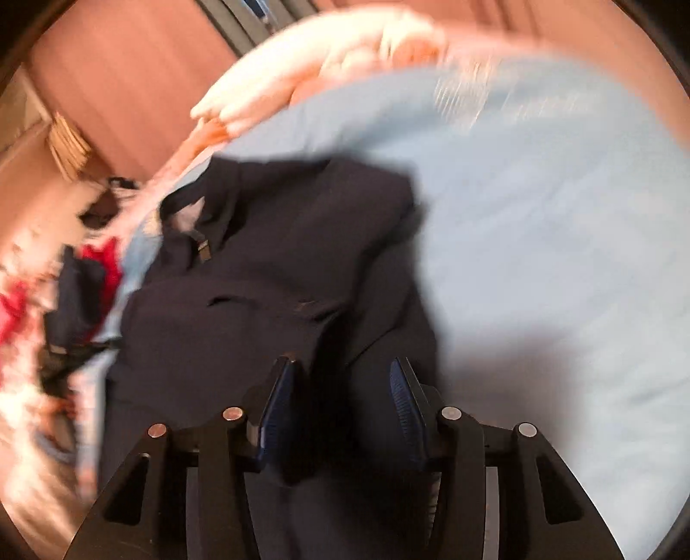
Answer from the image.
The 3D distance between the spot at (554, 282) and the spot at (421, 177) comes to 0.16m.
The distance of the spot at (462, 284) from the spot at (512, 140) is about 0.20m.
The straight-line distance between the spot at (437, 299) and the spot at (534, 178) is 0.16m.
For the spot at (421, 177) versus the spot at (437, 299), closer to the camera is the spot at (437, 299).
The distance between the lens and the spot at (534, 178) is 0.18m.
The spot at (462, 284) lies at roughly 0.16m from the camera.
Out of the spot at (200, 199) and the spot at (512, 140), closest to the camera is the spot at (512, 140).
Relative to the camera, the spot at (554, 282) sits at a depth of 0.13m.
